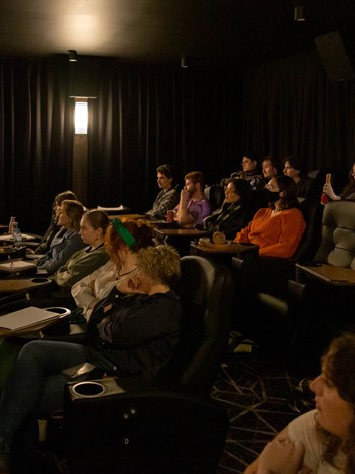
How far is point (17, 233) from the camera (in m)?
6.61
